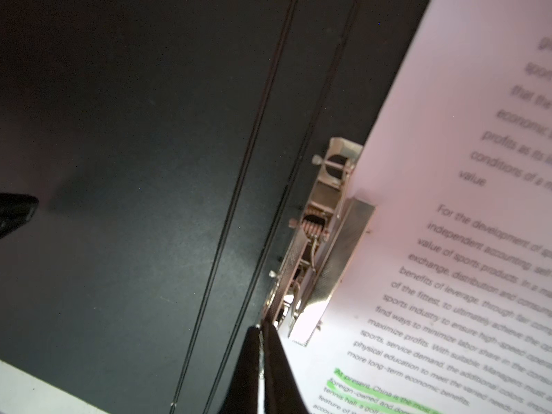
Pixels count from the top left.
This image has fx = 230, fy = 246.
The distance separating pixel (61, 29) and the silver metal spring clip at pixel (327, 251) is roughly 13.6 cm.
The distance separating pixel (42, 72) and pixel (116, 151) is roughly 4.3 cm.
The distance separating pixel (61, 310) and pixel (470, 204) is roughly 21.1 cm.
The distance separating pixel (368, 368) and pixel (384, 377) is roughly 0.8 cm.
The silver metal spring clip at pixel (327, 251) is at a depth of 9.8 cm.
